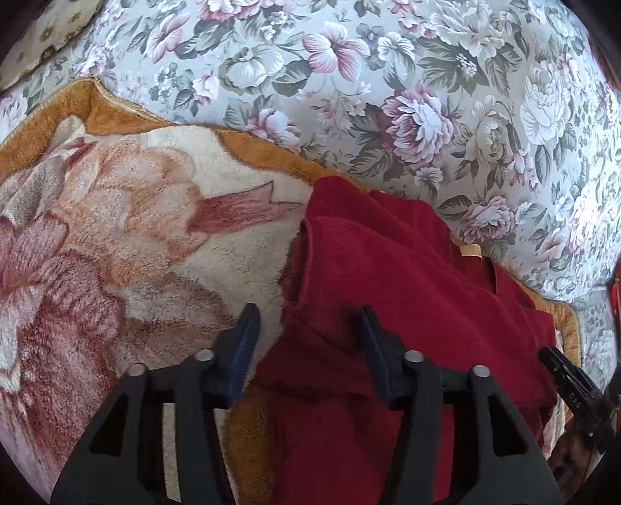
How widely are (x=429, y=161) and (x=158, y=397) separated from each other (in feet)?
0.910

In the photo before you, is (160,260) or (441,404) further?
(160,260)

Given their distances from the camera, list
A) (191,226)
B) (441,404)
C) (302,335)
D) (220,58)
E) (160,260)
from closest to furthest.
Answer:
(441,404) → (302,335) → (160,260) → (191,226) → (220,58)

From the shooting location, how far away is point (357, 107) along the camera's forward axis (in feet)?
0.638

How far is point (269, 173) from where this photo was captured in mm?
211

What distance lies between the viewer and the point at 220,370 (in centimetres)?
7.0

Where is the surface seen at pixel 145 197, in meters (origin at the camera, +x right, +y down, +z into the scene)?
(-0.125, -0.044, 0.151)

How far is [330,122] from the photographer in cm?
20.9

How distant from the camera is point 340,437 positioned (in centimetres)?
9.7

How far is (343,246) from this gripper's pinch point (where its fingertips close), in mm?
44

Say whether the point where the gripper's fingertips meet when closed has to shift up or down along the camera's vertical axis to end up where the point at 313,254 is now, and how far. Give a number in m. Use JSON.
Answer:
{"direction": "up", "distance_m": 0.035}

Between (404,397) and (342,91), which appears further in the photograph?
(342,91)

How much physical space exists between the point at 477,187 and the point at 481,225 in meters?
0.055

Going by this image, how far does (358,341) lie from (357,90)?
0.214m

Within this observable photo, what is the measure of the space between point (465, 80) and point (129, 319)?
34.9cm

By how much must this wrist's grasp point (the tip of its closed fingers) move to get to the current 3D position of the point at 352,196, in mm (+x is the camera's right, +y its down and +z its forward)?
(33, -77, 40)

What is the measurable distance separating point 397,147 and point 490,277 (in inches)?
7.76

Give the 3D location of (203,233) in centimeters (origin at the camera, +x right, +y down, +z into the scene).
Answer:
(-7.1, -1.4, 15.4)

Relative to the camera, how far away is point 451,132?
188 mm

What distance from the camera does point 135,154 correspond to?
0.527 ft

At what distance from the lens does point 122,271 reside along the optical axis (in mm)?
117

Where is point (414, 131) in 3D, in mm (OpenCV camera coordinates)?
(106, -121, 198)

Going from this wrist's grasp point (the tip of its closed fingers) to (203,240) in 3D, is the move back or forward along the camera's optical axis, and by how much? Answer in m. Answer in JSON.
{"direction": "forward", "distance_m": 0.020}

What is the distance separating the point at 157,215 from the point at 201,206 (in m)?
0.034

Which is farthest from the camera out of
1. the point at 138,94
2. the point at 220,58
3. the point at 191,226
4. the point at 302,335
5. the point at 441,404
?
the point at 138,94

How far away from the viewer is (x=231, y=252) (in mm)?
153
